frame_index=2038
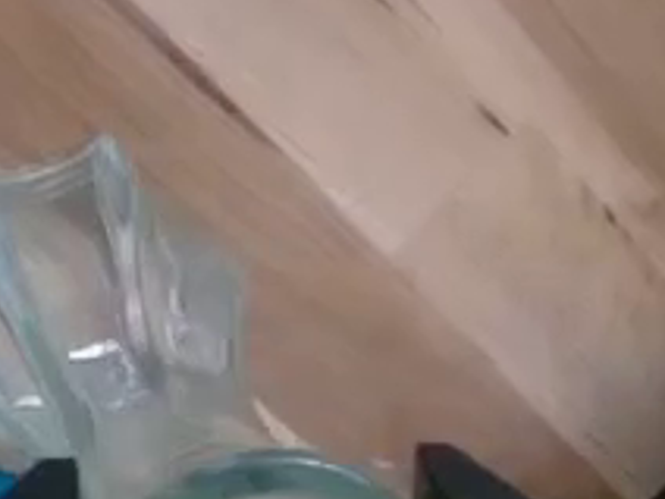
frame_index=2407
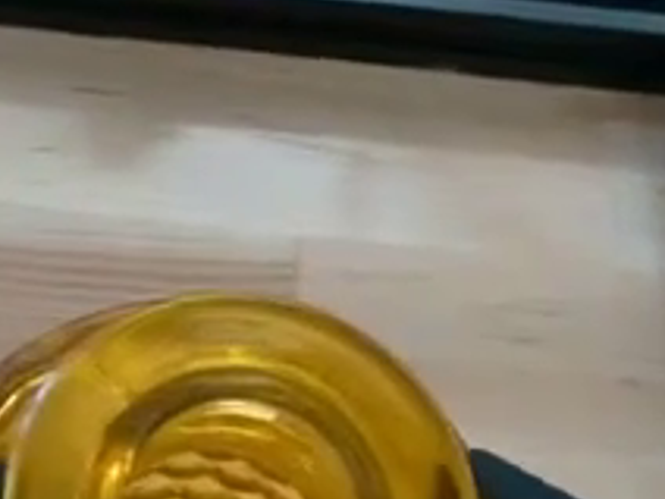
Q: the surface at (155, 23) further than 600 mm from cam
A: nope
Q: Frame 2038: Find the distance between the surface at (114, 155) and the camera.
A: approx. 210 mm
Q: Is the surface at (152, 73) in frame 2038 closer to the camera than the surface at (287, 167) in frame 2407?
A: yep
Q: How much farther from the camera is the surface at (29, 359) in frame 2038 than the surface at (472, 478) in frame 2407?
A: 107 mm
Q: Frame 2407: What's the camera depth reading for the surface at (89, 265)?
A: approx. 219 mm
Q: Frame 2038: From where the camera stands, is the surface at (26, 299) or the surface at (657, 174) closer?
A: the surface at (26, 299)
